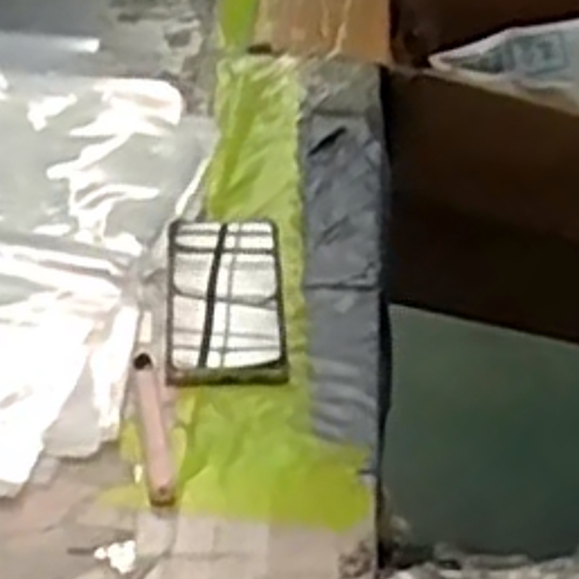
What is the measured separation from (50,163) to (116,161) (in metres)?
0.049

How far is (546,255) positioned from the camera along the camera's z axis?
1271 millimetres

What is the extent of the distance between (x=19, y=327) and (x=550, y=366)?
1.081m

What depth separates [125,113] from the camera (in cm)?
107.7

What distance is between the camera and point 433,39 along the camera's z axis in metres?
1.337

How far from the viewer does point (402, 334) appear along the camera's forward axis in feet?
6.061

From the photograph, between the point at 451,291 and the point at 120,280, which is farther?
the point at 451,291

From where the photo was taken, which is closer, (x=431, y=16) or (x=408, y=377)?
(x=431, y=16)

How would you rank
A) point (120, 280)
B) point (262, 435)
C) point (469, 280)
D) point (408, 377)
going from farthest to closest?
point (408, 377) > point (469, 280) > point (120, 280) > point (262, 435)

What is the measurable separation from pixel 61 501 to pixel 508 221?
0.622 meters

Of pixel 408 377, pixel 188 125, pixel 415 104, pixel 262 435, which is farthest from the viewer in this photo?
pixel 408 377

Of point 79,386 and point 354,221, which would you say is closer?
point 79,386

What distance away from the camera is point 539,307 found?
1.323m

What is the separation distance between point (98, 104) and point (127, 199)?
0.143 meters

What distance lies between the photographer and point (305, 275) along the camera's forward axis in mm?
930

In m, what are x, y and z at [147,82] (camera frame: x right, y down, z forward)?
(-0.113, -0.166, 1.104)

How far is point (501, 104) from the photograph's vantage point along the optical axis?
3.834 feet

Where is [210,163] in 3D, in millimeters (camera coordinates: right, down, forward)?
(-59, -95, 1027)

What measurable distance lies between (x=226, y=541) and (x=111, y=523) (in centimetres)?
6.5

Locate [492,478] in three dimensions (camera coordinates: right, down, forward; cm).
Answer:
(28.9, 27.0, 188.3)

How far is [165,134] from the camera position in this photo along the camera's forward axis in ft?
3.439

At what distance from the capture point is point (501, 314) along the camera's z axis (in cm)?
133.5

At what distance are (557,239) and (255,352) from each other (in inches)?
19.54
